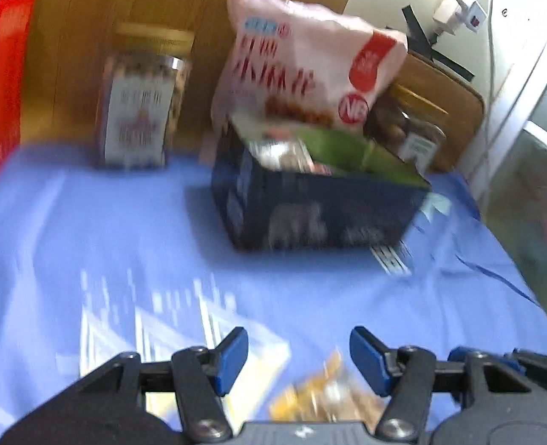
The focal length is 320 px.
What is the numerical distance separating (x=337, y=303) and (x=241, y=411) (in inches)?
4.77

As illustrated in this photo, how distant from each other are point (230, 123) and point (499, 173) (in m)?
0.56

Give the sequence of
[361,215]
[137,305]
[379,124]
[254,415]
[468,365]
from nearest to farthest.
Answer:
1. [468,365]
2. [254,415]
3. [137,305]
4. [361,215]
5. [379,124]

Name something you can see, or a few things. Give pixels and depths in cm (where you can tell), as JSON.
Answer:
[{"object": "blue cloth", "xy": [83, 232], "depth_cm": 21.7}, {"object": "gold lid", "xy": [153, 40], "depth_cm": 25.1}, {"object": "clear yellow pack", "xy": [329, 397]}, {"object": "dark box", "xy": [321, 215], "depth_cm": 26.5}]

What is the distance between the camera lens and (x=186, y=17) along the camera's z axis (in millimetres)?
321

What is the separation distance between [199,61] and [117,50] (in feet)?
0.41

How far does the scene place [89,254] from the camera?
201 mm

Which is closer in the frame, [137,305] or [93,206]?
[137,305]

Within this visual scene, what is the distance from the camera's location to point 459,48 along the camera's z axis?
1.397 feet

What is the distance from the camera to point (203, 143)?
1.277 feet

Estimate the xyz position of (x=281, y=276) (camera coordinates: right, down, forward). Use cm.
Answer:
(0.6, 4.2, 24.6)

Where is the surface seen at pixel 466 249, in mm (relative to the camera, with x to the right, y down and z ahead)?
(271, 32, 386)

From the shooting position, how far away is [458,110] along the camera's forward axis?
49.1 centimetres

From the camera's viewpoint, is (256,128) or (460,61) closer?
(256,128)

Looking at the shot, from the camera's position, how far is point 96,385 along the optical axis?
0.07 meters

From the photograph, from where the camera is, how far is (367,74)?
1.177 feet

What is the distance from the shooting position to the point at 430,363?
78 mm

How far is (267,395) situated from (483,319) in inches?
10.35
